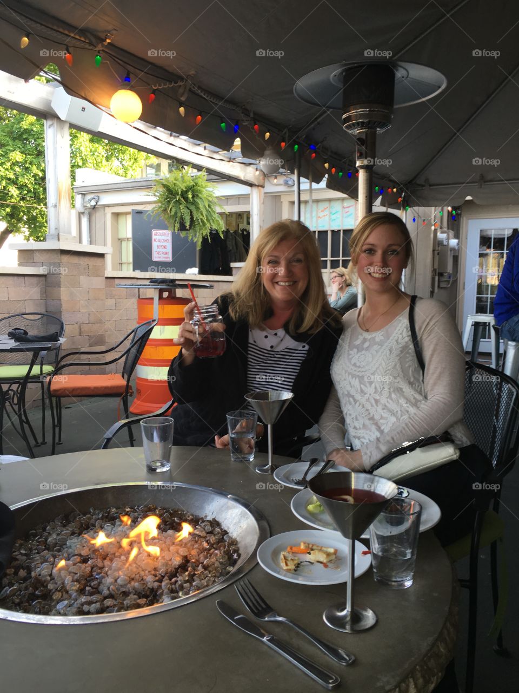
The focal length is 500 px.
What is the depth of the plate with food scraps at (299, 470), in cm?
150.8
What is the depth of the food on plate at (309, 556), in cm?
103.8
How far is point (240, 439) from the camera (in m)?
1.631
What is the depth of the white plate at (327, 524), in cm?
119.7
